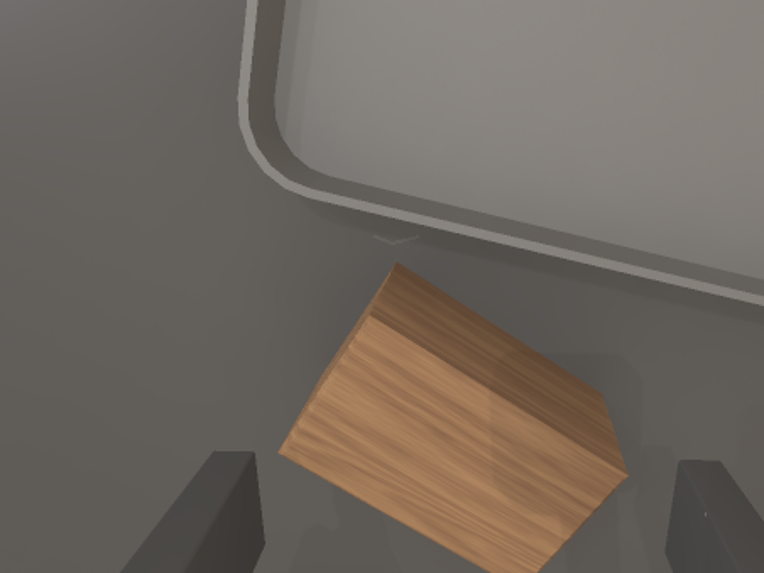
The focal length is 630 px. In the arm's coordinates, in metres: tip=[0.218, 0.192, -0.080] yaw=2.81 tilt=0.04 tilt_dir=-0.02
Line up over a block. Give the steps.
Block: pixel (458, 431)
Going straight down, the gripper lands at: (469, 457)
Gap right in the picture ~ -0.002 m
Gap up in the picture ~ 0.007 m
Picture right, in the arm's axes = (cos(yaw), sin(yaw)) = (cos(2.81), sin(2.81)) = (-0.946, 0.326)
Picture up, in the arm's axes = (-sin(yaw), cos(yaw)) = (-0.326, -0.946)
Move = gap right * picture right + gap up * picture up = -0.002 * (-0.946, 0.326) + 0.007 * (-0.326, -0.946) = (0.000, -0.007) m
Target = tip + move = (0.218, 0.192) + (0.000, -0.007) = (0.218, 0.185) m
Length of the move = sqrt(0.000**2 + (-0.007)**2) = 0.007 m
Lined up before moving (within 0.02 m)? 0.007 < 0.02, so yes
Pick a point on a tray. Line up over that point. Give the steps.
Tray: pixel (654, 87)
Going straight down, the gripper lands at: (469, 457)
Gap right in the picture ~ 0.039 m
Gap up in the picture ~ 0.075 m
Picture right, in the arm's axes = (cos(yaw), sin(yaw)) = (cos(2.81), sin(2.81)) = (-0.946, 0.326)
Picture up, in the arm's axes = (-sin(yaw), cos(yaw)) = (-0.326, -0.946)
Move = gap right * picture right + gap up * picture up = 0.039 * (-0.946, 0.326) + 0.075 * (-0.326, -0.946) = (-0.061, -0.058) m
Target = tip + move = (0.218, 0.192) + (-0.061, -0.058) = (0.157, 0.134) m
Length of the move = sqrt((-0.061)**2 + (-0.058)**2) = 0.084 m
Lined up before moving (within 0.02 m)? 0.084 >= 0.02, so no
